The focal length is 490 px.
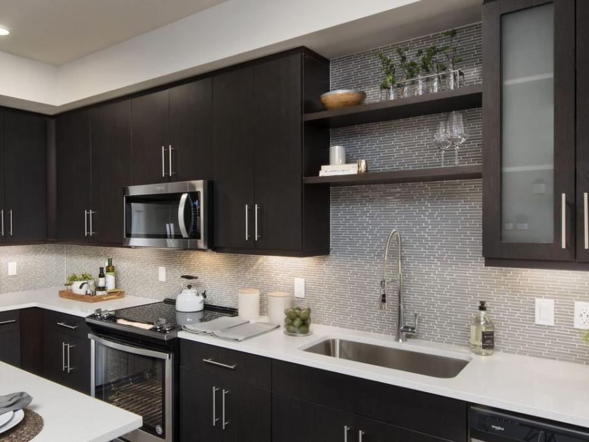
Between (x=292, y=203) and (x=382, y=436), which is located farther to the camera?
(x=292, y=203)

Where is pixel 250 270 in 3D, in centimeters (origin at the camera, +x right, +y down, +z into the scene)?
(-28, 31, 304)

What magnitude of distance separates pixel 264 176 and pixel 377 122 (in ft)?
2.09

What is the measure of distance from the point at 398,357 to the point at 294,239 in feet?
2.43

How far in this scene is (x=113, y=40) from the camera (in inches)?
122

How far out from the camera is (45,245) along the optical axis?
4.00 m

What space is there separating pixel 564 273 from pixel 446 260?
46 centimetres

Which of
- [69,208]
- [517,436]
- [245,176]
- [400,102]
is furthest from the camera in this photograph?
[69,208]

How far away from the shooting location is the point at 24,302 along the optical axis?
3.37m

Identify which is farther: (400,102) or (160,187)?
(160,187)

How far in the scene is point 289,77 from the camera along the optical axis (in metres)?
2.54

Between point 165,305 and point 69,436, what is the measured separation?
1989 millimetres

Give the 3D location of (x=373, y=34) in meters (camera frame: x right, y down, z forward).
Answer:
(0.36, -0.89, 2.43)

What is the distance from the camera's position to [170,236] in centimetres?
291

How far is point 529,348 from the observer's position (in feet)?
7.47

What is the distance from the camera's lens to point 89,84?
3296 mm

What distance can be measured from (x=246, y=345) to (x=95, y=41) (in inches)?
87.1

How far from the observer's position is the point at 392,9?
2.16 m

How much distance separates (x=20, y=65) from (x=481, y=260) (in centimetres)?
319

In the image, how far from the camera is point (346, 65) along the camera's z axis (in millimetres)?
2711

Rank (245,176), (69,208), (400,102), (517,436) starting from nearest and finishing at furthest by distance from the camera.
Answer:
(517,436)
(400,102)
(245,176)
(69,208)

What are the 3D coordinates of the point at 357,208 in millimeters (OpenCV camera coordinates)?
(313, -64, 2680)

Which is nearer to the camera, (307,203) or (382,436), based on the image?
(382,436)
